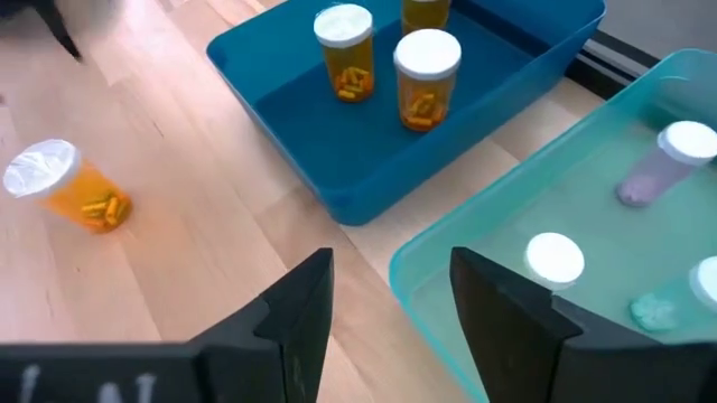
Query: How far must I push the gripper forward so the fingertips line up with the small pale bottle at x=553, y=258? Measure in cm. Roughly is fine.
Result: 6 centimeters
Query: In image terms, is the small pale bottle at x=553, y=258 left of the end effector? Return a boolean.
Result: false
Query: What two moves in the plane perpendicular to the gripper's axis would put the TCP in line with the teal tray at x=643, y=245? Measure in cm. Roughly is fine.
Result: 18 centimeters to the right, 6 centimeters down
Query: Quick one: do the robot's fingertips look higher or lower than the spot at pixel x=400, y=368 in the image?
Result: higher
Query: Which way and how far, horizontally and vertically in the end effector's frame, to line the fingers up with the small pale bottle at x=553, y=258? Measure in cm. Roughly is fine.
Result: 9 centimeters to the right, 3 centimeters down
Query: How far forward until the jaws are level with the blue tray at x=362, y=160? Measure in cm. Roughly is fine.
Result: 19 centimeters
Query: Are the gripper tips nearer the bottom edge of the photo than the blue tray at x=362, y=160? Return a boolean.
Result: true
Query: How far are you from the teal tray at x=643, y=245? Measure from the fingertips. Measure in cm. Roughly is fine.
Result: 22 centimeters
